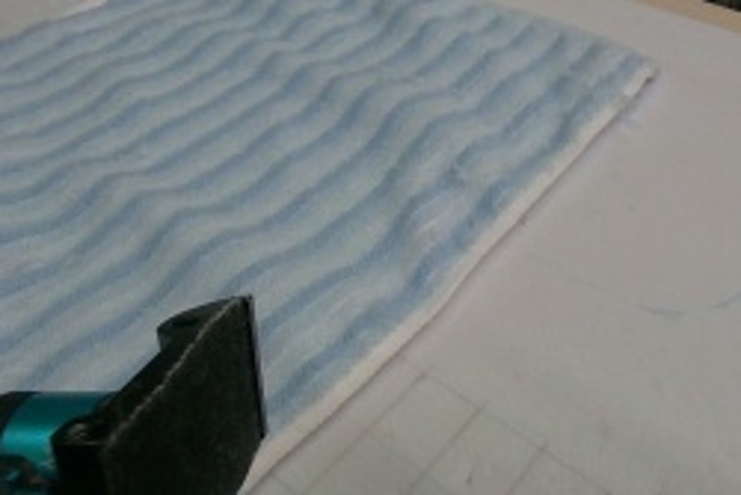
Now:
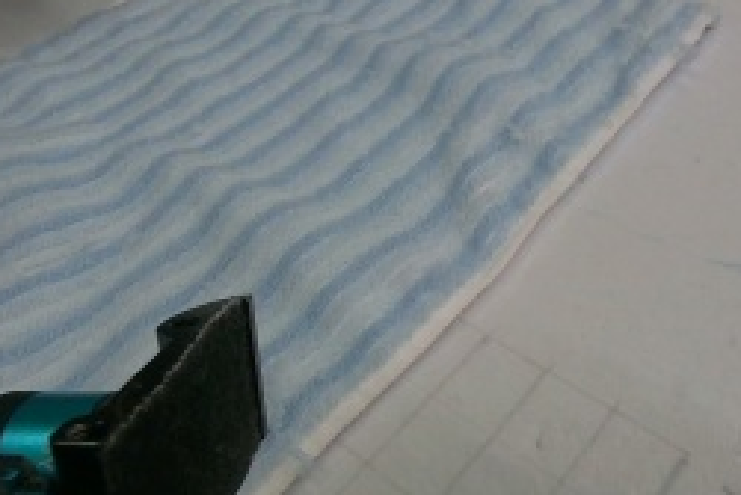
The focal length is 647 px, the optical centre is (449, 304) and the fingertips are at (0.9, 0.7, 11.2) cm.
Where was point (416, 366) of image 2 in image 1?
[352, 401]
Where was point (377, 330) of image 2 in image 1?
[316, 364]
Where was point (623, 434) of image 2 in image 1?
[550, 473]
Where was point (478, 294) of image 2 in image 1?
[417, 332]
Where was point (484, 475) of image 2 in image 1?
out of view
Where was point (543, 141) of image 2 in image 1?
[487, 183]
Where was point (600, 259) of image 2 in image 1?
[536, 301]
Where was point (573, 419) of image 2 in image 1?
[503, 457]
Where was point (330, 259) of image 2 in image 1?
[272, 291]
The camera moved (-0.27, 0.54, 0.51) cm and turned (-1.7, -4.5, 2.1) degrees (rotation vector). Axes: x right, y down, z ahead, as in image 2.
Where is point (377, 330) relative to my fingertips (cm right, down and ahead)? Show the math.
Same point in image 1: (316, 364)
Lens distortion: small
Without the rotation = (316, 364) rotated by (1.7, 4.5, -2.1) degrees = (370, 348)
Shift in y = 348 - 330 = 18 px
Pixels from centre = 348 - 304 = 44 px
Depth = (focal length * move down - pixels from centre * move ahead) / shift = (647 * 0.54 - 44 * 0.51) / 18 = (349.38 - 22.44) / 18 = 326.94 / 18 = 18.2 cm
Right of the camera = (x - centre x) * depth / focal length = (377 - 449) * 18.2 / 647 = -2.0 cm
Down from the camera = (y - centre y) * depth / focal length = (330 - 304) * 18.2 / 647 = 0.7 cm
Offset = (right, down, depth) - fingertips = (-2.0, 0.7, 18.2) - (0.9, 0.7, 11.2) = (-2.9, 0.0, 7.0) cm
Between the fingers? no
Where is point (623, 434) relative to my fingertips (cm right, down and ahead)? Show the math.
Same point in image 1: (550, 473)
Lens distortion: small, but there's too little parallax to triangulate reliably
Depth: about 15.6 cm
Right of the camera = (x - centre x) * depth / focal length = (623 - 449) * 15.6 / 647 = 4.2 cm
Down from the camera = (y - centre y) * depth / focal length = (434 - 304) * 15.6 / 647 = 3.1 cm
Offset = (right, down, depth) - fingertips = (4.2, 3.1, 15.6) - (0.9, 0.7, 11.2) = (3.3, 2.4, 4.4) cm
Between the fingers? no
